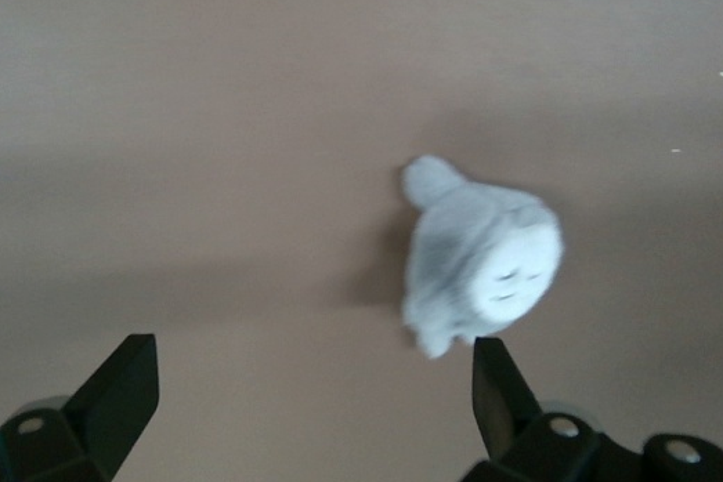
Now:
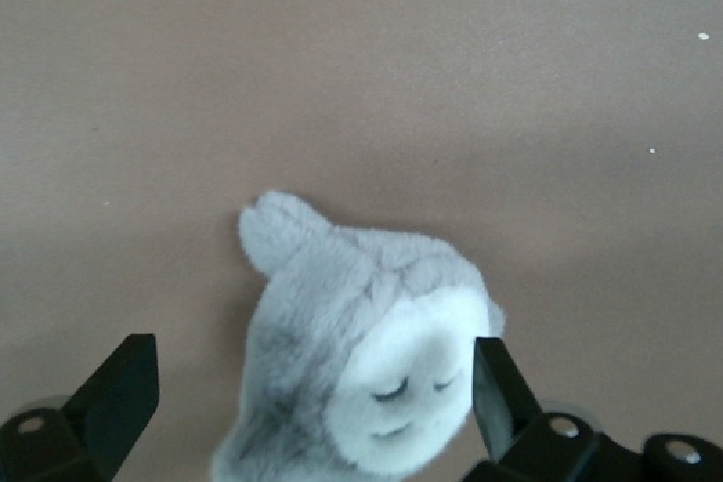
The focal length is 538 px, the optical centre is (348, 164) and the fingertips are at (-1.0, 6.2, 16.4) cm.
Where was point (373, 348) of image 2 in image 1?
[497, 253]
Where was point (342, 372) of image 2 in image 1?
[479, 263]
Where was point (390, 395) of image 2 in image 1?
[504, 278]
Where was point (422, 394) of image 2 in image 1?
[522, 279]
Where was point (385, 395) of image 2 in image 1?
[501, 278]
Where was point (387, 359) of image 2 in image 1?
[504, 259]
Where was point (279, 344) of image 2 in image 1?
[441, 246]
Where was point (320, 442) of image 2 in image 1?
[464, 298]
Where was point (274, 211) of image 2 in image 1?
[429, 169]
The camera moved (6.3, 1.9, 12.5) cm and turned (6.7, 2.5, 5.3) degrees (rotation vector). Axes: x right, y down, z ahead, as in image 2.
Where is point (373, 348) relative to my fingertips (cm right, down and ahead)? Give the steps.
In image 1: (497, 253)
Lens distortion: small
Corrected for the turn = (497, 253) rotated by (-6.7, -2.5, -5.3) degrees = (486, 304)
Parallax in x = 486 - 373 = 113 px
Pixels from centre = 486 - 348 = 138 px
Depth = (focal length * move right - pixels from centre * move ahead) / parallax = (538 * 6.3 - 138 * 12.5) / 113 = (3389.4 - 1725) / 113 = 1664.4 / 113 = 14.7 cm
Right of the camera = (x - centre x) * depth / focal length = (373 - 348) * 14.7 / 538 = 0.7 cm
Down from the camera = (y - centre y) * depth / focal length = (348 - 164) * 14.7 / 538 = 5.0 cm
Offset = (right, down, depth) - fingertips = (0.7, 5.0, 14.7) - (-1.0, 6.2, 16.4) = (1.7, -1.2, -1.7) cm
Between the fingers? maybe
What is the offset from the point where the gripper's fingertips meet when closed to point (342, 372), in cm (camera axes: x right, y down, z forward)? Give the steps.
In image 1: (479, 263)
Lens distortion: small
Corrected for the turn = (479, 263) rotated by (-6.7, -2.5, -5.3) degrees = (469, 316)
Parallax in x = 469 - 342 = 127 px
Pixels from centre = 469 - 348 = 121 px
Depth = (focal length * move right - pixels from centre * move ahead) / parallax = (538 * 6.3 - 121 * 12.5) / 127 = (3389.4 - 1512.5) / 127 = 1876.9 / 127 = 14.8 cm
Right of the camera = (x - centre x) * depth / focal length = (342 - 348) * 14.8 / 538 = -0.2 cm
Down from the camera = (y - centre y) * depth / focal length = (372 - 164) * 14.8 / 538 = 5.7 cm
Offset = (right, down, depth) - fingertips = (-0.2, 5.7, 14.8) - (-1.0, 6.2, 16.4) = (0.8, -0.5, -1.6) cm
Between the fingers? yes
